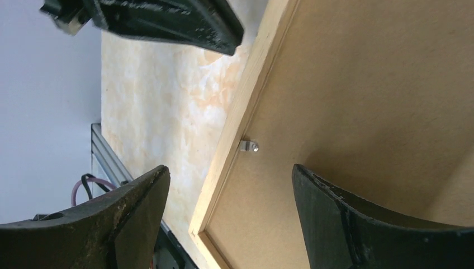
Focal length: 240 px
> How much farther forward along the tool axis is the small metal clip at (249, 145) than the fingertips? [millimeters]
31 mm.
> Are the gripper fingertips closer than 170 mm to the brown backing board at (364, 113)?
Yep.
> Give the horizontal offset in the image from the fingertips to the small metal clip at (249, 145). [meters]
Right 0.013 m.
